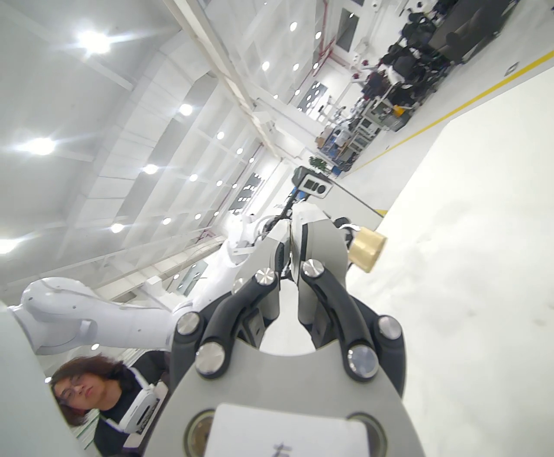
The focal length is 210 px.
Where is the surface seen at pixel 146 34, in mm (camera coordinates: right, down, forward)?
(-1658, -2310, 2334)

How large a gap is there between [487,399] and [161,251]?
6267 millimetres

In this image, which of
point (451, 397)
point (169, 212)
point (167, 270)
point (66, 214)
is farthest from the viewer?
point (167, 270)

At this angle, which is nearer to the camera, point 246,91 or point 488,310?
point 488,310

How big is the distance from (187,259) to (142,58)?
492.3cm

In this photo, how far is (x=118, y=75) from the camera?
7.701 feet

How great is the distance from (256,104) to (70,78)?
3.821 m

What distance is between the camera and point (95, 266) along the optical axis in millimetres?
3752

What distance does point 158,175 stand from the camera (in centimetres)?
390.4

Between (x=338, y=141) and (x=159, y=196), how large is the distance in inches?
192.36

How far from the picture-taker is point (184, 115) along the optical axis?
3.659 m

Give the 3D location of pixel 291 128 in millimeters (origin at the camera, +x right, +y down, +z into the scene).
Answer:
(312, -2297, 5130)

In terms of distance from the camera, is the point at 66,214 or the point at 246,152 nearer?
the point at 66,214

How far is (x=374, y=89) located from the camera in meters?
4.561

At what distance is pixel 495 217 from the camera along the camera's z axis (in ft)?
0.833

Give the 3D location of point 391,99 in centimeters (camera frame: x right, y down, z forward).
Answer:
(240.9, -262.6, 435.8)

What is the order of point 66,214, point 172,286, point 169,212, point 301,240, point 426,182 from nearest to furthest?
point 301,240
point 426,182
point 66,214
point 169,212
point 172,286

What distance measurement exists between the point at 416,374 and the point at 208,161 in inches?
210.93

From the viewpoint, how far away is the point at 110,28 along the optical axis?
1.966 meters

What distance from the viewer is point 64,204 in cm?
274.0

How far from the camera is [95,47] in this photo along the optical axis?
1.959m

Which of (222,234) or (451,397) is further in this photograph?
(222,234)

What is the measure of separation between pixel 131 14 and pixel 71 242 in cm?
334.1
